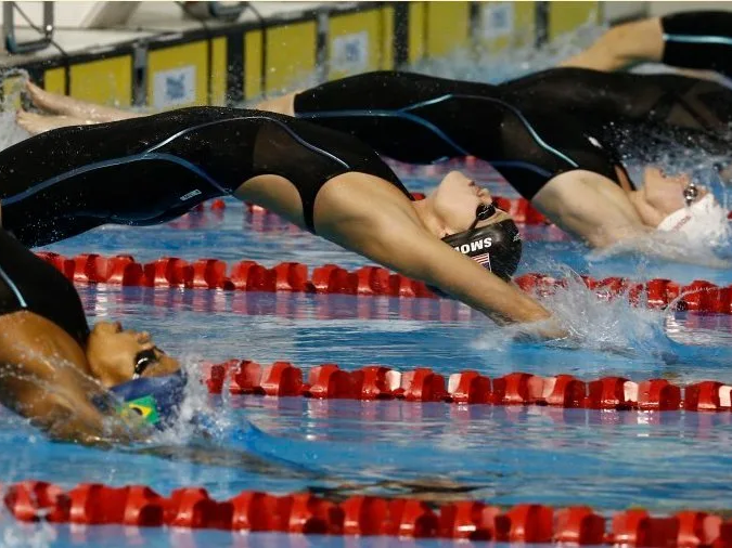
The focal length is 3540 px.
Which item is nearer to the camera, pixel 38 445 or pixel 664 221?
pixel 38 445

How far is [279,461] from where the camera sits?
7.77 m

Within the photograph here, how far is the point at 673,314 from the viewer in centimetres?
1199

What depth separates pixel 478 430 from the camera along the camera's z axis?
28.5 ft

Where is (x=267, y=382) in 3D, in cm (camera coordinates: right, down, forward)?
(-26, 29, 934)

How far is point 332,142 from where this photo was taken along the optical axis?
372 inches

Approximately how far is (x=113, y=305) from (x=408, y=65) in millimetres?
11698

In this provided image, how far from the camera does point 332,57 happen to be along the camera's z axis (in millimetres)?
21656

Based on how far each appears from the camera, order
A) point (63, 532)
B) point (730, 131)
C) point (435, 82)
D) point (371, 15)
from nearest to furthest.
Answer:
point (63, 532) < point (435, 82) < point (730, 131) < point (371, 15)

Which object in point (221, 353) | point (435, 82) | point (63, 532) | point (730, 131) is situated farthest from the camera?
point (730, 131)

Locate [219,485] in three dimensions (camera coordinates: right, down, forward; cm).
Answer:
(-31, 45, 743)

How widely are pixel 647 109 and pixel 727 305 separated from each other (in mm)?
2110

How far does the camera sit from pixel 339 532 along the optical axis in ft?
22.8

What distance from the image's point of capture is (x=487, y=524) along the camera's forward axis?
6.95 m

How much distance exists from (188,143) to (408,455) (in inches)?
62.4

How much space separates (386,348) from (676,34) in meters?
3.96

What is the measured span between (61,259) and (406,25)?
10.7 meters

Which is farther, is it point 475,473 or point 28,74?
point 28,74

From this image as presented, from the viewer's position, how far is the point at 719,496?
7.53 m

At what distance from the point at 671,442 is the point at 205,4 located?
1140cm

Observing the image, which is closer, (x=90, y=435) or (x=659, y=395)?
(x=90, y=435)

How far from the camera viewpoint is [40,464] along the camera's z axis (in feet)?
24.9

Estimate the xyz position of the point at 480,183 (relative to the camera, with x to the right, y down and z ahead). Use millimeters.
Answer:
(565, -445, 17391)
